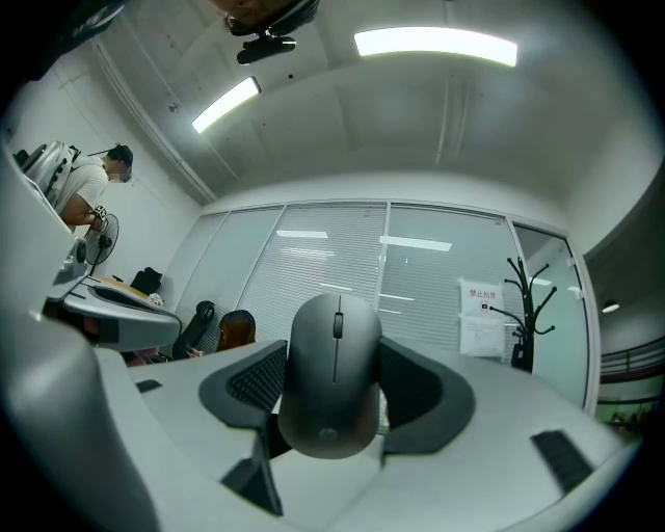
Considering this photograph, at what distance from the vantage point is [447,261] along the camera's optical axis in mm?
874

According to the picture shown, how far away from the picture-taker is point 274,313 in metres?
1.040

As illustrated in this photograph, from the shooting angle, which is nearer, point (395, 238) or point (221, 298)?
point (395, 238)

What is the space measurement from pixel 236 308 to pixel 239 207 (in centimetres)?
142.1

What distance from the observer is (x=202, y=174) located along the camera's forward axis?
93.43 inches

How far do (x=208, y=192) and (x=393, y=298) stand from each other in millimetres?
3032

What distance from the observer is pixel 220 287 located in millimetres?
1310

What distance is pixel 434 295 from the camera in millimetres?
812

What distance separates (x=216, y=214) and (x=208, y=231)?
0.332 metres

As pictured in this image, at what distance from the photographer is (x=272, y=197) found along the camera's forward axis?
67.34 inches

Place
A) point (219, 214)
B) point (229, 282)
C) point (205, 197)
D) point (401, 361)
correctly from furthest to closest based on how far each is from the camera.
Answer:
point (205, 197) → point (219, 214) → point (229, 282) → point (401, 361)

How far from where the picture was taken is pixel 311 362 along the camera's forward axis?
3.17 inches

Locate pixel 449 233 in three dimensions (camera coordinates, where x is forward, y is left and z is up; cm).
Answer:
(95.0, -82.6, 21.6)

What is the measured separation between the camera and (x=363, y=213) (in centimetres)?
124.0

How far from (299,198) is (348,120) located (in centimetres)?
122.9

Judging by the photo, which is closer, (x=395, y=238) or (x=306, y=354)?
(x=306, y=354)

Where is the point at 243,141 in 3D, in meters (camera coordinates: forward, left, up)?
(2.000, 1.482, 2.029)
